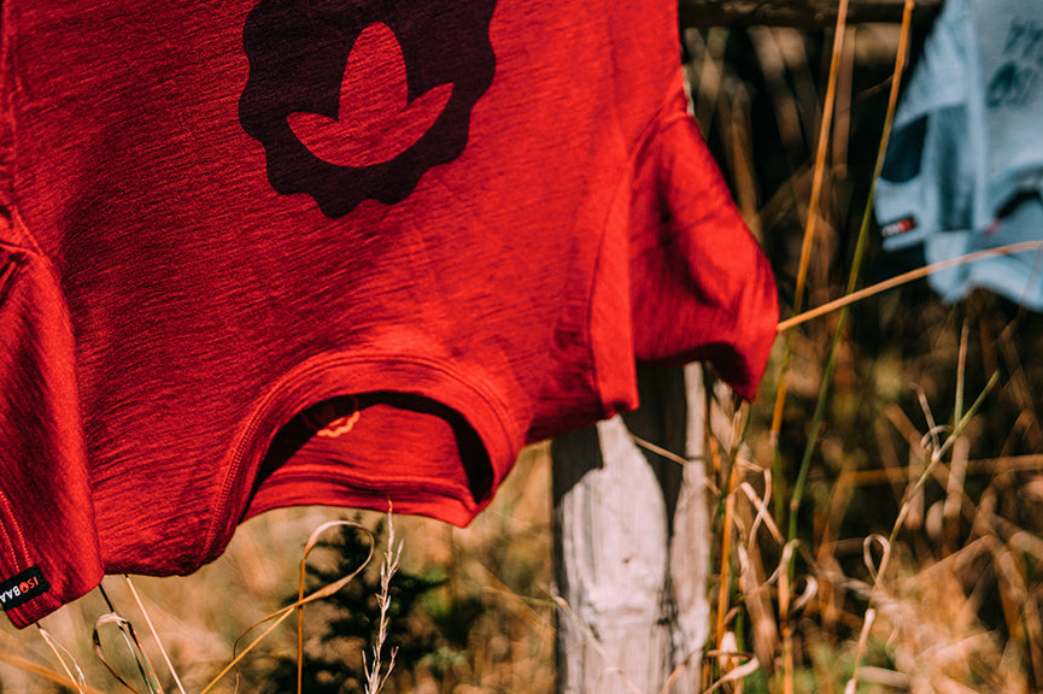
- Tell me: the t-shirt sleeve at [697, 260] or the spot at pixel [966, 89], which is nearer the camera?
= t-shirt sleeve at [697, 260]
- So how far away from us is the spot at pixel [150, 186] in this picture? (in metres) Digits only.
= 0.737
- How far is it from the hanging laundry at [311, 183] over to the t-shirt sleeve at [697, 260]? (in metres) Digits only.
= 0.283
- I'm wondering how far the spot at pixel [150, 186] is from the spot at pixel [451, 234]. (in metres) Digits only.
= 0.202
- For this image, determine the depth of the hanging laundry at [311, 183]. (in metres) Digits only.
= 0.780
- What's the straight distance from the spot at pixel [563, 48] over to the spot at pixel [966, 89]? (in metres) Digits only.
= 0.393
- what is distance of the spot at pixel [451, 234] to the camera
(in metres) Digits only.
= 0.834
